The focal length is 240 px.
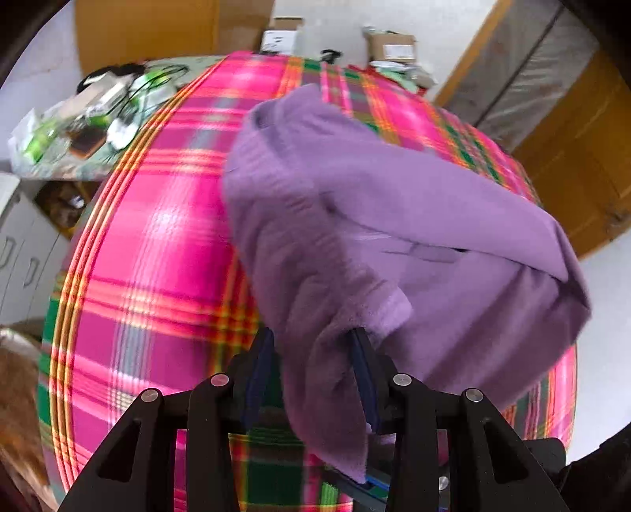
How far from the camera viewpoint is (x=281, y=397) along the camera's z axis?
13.9 centimetres

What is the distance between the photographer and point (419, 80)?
0.74 meters

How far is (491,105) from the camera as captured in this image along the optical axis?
1.01 m

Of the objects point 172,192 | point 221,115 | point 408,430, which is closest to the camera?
point 408,430

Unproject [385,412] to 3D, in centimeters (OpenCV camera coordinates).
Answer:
(2.2, 4.5, 6.5)

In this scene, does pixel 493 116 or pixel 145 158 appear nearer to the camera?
pixel 145 158

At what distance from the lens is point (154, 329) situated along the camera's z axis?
0.13 meters

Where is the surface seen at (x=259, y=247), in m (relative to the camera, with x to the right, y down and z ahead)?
(-0.035, -0.015, 0.153)

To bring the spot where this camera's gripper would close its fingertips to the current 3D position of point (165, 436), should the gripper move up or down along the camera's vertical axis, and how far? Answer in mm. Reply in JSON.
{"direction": "down", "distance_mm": 19}

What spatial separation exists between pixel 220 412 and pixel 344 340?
0.07m

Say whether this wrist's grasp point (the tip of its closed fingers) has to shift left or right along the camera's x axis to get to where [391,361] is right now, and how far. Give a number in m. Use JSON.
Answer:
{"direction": "right", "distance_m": 0.031}

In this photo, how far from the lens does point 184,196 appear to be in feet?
0.57

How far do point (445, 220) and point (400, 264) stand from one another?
5.4cm

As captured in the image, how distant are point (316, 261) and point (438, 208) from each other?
11.1 cm

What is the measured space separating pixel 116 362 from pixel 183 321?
0.205 feet

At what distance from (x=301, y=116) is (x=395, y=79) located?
36.32 inches

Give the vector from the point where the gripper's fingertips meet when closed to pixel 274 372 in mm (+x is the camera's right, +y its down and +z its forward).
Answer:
(-25, 31, 15)

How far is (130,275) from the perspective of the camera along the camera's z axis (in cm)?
14.2

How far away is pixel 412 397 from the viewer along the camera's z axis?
0.07 metres

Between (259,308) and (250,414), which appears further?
(259,308)

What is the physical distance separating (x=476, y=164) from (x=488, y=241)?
0.25m

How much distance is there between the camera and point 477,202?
6.66 inches

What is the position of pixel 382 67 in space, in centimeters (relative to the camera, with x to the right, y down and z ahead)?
(29.3, -87.7, 73.9)

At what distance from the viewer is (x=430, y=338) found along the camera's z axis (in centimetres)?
15.1

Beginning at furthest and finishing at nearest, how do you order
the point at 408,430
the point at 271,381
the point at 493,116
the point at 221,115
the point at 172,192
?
1. the point at 493,116
2. the point at 221,115
3. the point at 172,192
4. the point at 271,381
5. the point at 408,430

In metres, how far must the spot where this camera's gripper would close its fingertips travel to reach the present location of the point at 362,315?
0.03
